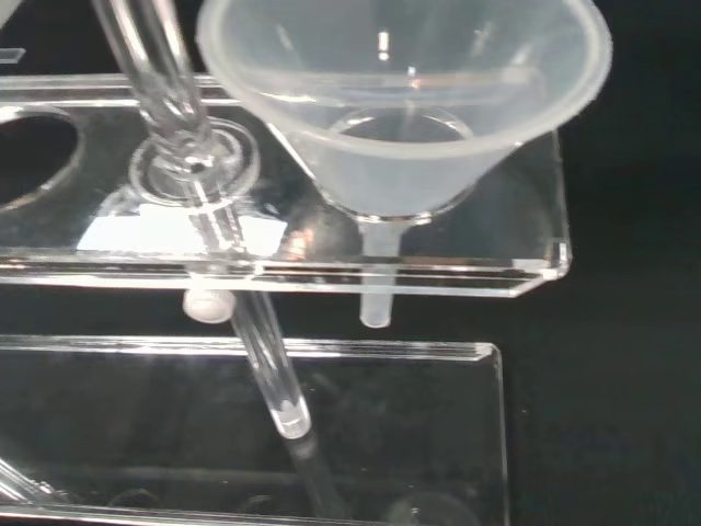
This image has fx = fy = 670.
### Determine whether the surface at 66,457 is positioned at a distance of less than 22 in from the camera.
yes

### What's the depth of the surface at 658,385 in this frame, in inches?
12.8 in

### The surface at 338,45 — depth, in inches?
6.9 in

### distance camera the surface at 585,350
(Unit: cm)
34.0 cm

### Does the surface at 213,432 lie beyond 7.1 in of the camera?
yes

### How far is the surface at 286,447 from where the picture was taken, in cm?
32.0 cm

